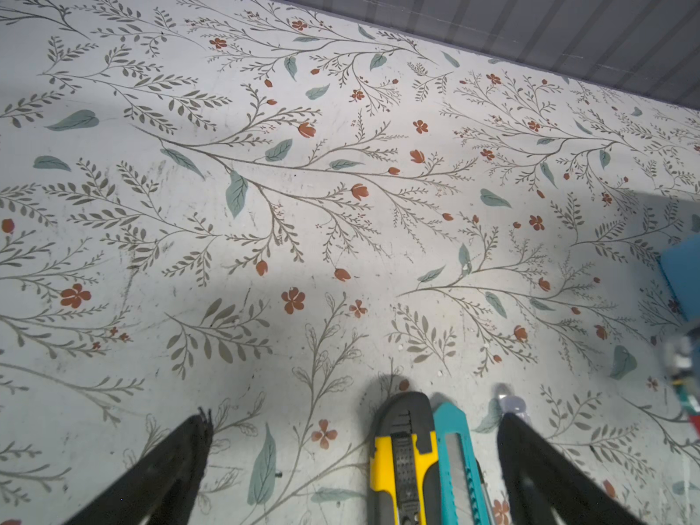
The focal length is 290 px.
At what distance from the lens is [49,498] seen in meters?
0.142

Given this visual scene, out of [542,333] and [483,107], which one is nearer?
[542,333]

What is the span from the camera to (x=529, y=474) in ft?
0.254

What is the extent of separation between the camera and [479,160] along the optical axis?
298 millimetres

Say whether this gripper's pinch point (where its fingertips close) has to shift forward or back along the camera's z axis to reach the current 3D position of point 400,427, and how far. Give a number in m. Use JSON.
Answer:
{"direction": "forward", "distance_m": 0.076}

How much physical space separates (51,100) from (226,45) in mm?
150

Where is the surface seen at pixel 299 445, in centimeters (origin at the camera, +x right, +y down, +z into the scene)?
(-2.9, 9.8, 17.1)

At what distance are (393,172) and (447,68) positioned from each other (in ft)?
0.595

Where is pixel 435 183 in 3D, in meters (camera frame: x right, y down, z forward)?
(0.079, -0.068, 0.273)

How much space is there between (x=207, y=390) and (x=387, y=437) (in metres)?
0.106

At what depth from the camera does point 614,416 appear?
0.706 feet

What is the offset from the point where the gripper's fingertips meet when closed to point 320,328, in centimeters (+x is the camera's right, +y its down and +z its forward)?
(-1.9, -0.9, 10.5)

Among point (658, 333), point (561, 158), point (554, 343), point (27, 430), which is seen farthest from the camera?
point (561, 158)

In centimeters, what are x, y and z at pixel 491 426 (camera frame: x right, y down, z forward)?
(9.5, 10.2, 19.6)

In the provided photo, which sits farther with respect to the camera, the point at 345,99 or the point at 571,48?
the point at 571,48

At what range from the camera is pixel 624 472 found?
20.0 centimetres

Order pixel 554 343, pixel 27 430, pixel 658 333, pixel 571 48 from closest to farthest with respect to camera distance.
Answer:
pixel 27 430, pixel 554 343, pixel 658 333, pixel 571 48

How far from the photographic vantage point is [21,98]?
0.224 metres

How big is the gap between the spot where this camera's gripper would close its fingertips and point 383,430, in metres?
0.084

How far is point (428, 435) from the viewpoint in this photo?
17.1 cm

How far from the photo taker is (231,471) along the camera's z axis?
0.160 m

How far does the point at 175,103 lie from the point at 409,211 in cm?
21.6

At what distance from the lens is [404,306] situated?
218mm

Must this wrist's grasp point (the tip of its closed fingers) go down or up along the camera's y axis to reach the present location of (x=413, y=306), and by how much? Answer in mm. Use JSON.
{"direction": "up", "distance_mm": 20}

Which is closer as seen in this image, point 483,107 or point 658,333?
point 658,333

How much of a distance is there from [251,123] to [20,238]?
172 millimetres

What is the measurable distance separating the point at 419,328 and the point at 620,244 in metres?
0.238
